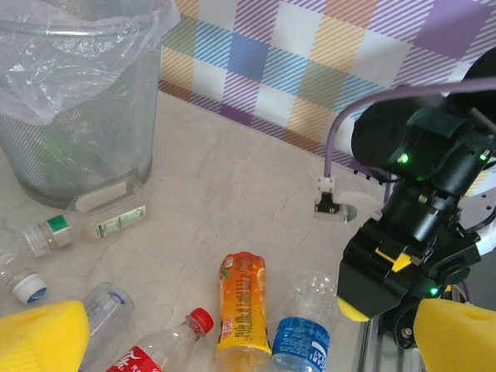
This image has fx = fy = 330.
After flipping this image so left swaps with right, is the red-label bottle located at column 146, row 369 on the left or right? right
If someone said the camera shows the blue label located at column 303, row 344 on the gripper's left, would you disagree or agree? disagree
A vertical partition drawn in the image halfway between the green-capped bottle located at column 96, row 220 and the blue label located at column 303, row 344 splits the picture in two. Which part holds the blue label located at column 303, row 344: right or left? right
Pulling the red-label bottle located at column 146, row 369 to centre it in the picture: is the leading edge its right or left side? right
